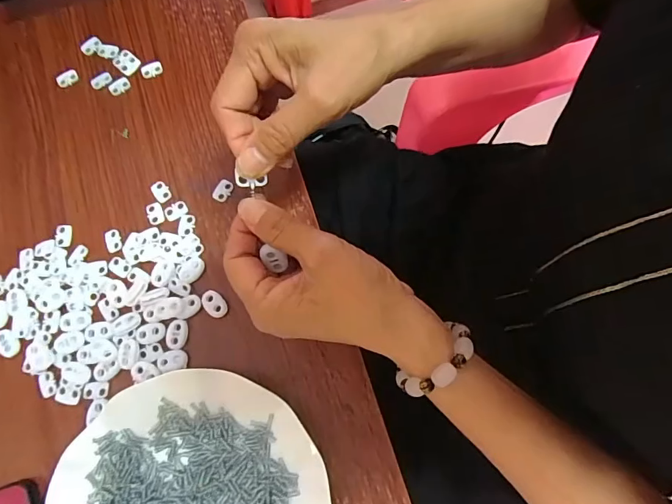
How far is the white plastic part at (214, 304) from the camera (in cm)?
33.2
